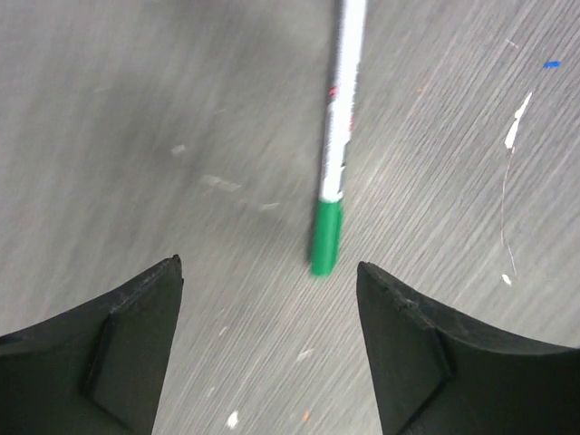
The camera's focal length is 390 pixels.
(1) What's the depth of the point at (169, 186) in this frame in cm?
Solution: 18.6 cm
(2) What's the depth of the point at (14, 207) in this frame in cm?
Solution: 18.1 cm
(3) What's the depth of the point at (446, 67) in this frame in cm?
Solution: 18.2 cm
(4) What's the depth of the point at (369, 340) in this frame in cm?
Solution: 12.9 cm
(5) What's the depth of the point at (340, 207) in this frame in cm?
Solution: 19.4 cm
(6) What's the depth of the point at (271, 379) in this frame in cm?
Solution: 23.5 cm
